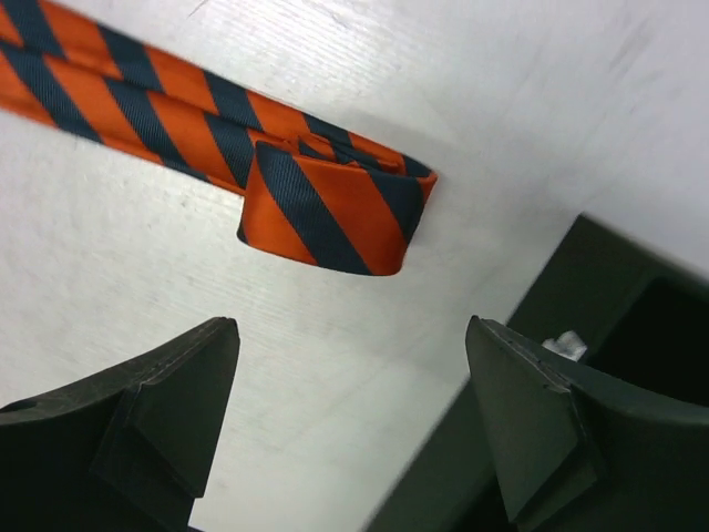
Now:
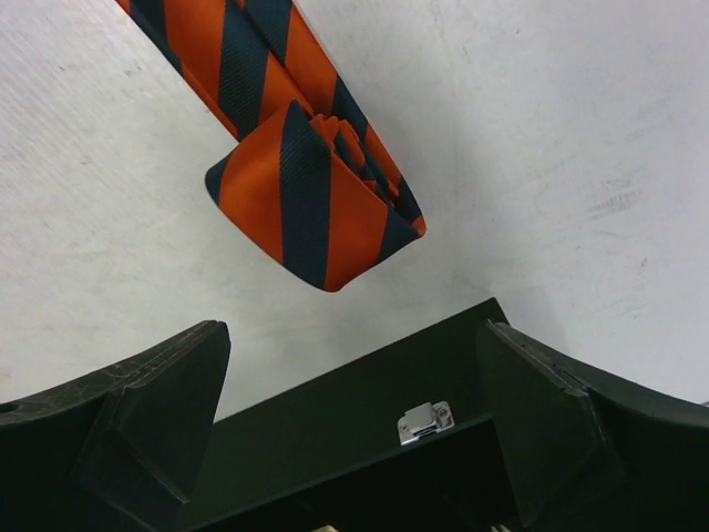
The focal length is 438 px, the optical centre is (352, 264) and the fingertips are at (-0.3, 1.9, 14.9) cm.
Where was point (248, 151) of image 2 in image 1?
[250, 194]
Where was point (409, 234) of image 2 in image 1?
[413, 185]
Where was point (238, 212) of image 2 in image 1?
[267, 241]
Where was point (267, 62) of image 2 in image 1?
[249, 136]
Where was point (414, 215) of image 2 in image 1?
[422, 174]
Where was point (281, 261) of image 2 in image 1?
[316, 262]
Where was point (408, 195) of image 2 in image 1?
[416, 165]
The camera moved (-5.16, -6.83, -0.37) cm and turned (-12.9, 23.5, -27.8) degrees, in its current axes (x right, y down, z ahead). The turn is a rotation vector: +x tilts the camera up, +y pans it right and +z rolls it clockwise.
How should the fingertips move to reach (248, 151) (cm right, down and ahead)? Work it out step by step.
In image 1: (250, 194)
Lens distortion: small
Without the rotation = (250, 194) rotated by (12.9, -23.5, 27.8) degrees = (106, -39)
Parallax in y = -39 - 151 = -190 px
Pixels from centre = -39 - 264 = -303 px
Depth = (focal length × move down - pixels from centre × move ahead) / parallax = (438 × (-6.83) - (-303) × (-0.37)) / (-190) = (-2991.54 - 112.11) / (-190) = -3103.65 / (-190) = 16.3 cm
Right of the camera = (x - centre x) × depth / focal length = (248 - 352) × 16.3 / 438 = -3.9 cm
Down from the camera = (y - centre y) × depth / focal length = (151 - 264) × 16.3 / 438 = -4.2 cm
From the fingertips = (right, down, depth) - fingertips = (-3.9, -4.2, 16.3) - (-0.3, 1.9, 14.9) = (-3.6, -6.1, 1.4) cm
Between the fingers? no
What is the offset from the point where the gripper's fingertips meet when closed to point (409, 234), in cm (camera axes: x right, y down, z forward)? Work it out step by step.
In image 1: (413, 185)
Lens distortion: small
Without the rotation = (413, 185) rotated by (12.9, -23.5, 27.8) degrees = (293, 75)
Parallax in y = 75 - 234 = -159 px
Pixels from centre = 75 - 264 = -189 px
Depth = (focal length × move down - pixels from centre × move ahead) / parallax = (438 × (-6.83) - (-189) × (-0.37)) / (-159) = (-2991.54 - 69.93) / (-159) = -3061.47 / (-159) = 19.3 cm
Right of the camera = (x - centre x) × depth / focal length = (409 - 352) × 19.3 / 438 = 2.5 cm
Down from the camera = (y - centre y) × depth / focal length = (234 - 264) × 19.3 / 438 = -1.3 cm
From the fingertips = (right, down, depth) - fingertips = (2.5, -1.3, 19.3) - (-0.3, 1.9, 14.9) = (2.8, -3.2, 4.4) cm
Between the fingers? no
